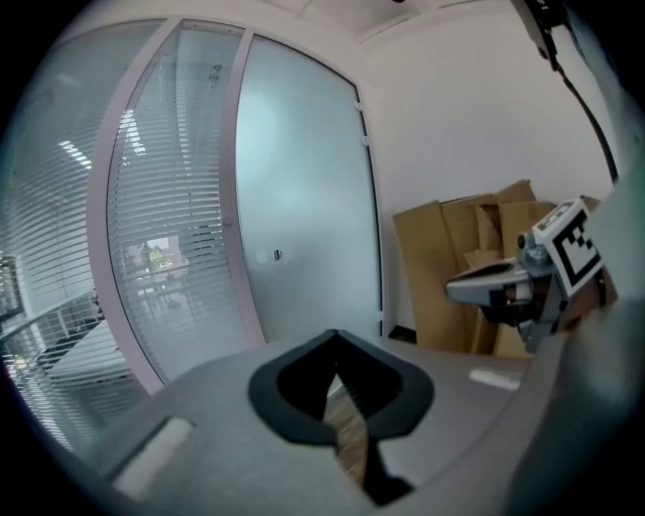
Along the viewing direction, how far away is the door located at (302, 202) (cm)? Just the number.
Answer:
63
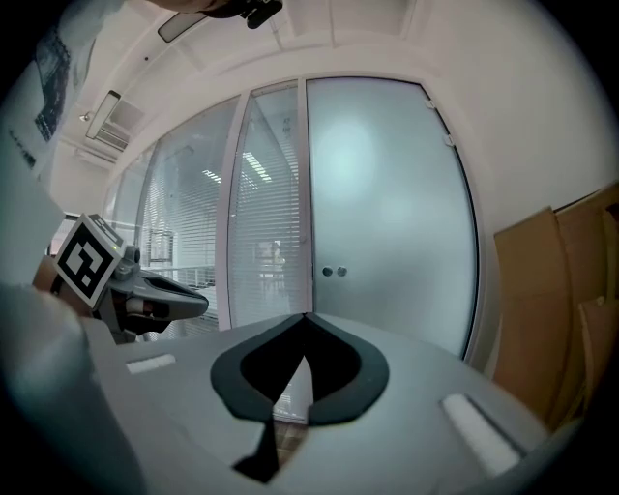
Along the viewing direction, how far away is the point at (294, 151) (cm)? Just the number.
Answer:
65
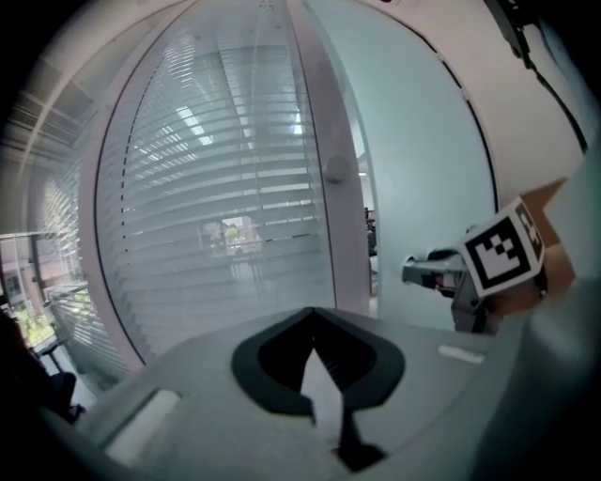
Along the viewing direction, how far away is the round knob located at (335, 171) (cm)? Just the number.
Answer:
16
